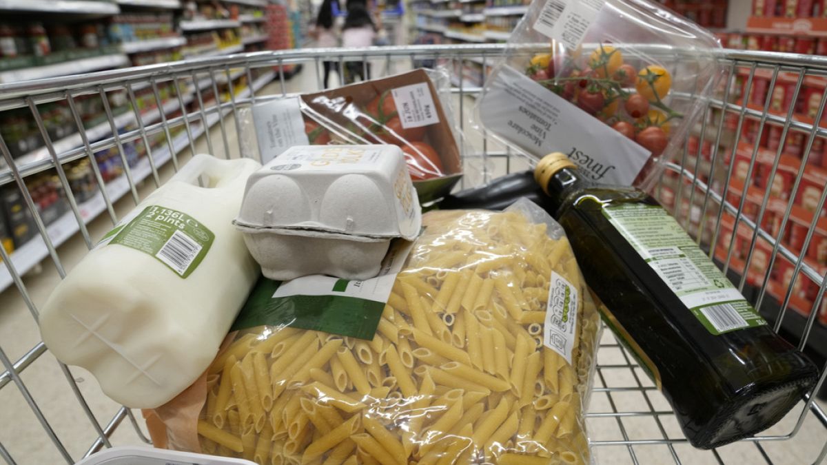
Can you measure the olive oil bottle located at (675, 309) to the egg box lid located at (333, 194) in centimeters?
23.8

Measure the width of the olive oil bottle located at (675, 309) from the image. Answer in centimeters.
8.0

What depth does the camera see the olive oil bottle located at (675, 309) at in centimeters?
42.7

